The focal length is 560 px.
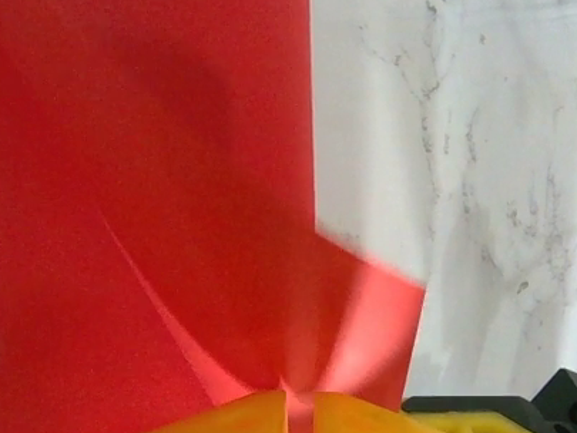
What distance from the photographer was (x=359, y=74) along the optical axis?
5.66 inches

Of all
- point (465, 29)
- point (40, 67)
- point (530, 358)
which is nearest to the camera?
point (40, 67)

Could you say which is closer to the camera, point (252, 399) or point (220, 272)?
point (252, 399)

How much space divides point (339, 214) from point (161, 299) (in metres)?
0.06

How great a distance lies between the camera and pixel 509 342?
0.26 m

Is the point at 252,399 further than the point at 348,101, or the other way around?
the point at 348,101

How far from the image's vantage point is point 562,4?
0.26 m

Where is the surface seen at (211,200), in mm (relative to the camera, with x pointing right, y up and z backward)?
(-15, 3, -107)

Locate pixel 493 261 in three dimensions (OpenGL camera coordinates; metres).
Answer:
(0.086, -0.019, -0.232)

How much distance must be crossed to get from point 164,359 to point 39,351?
2.5cm

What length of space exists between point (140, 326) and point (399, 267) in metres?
0.10

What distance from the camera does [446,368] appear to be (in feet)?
0.69

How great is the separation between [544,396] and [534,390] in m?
0.16

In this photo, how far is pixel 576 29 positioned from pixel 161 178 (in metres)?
0.27

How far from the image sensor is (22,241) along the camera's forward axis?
0.263 ft

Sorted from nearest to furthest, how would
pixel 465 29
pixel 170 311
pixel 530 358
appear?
pixel 170 311 → pixel 465 29 → pixel 530 358

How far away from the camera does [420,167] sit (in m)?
0.17

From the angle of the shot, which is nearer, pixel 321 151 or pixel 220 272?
pixel 220 272

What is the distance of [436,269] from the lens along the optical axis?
192mm

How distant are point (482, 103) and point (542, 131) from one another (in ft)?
0.24

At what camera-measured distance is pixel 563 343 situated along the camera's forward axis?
34.7 centimetres

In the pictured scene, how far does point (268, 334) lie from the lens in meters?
0.12

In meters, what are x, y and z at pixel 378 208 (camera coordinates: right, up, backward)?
(0.025, 0.002, -0.158)
